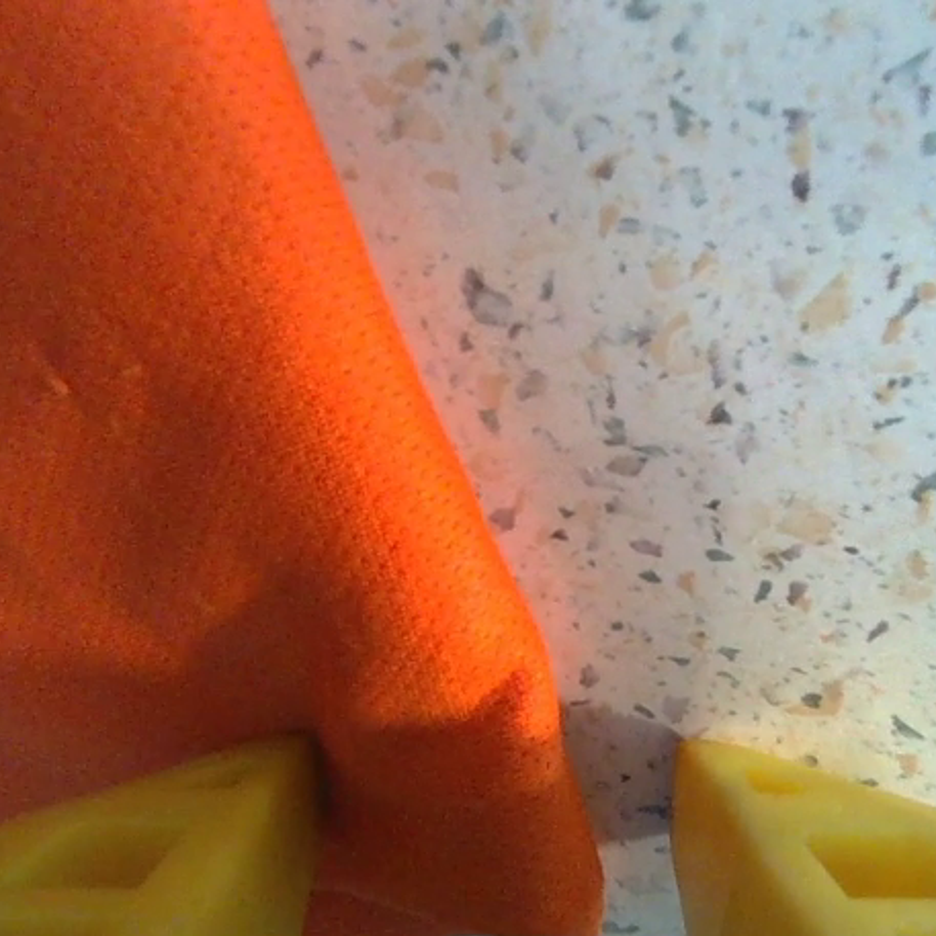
Question: My fingers need to get to the orange t-shirt at pixel <136, 412>. Left or right, up or down, forward or back, by how much each? I need it in mm. Reply in plain English.
Answer: For the tool tip to get to the orange t-shirt at pixel <136, 412>, move it 34 mm to the left, 45 mm up and 2 mm forward.

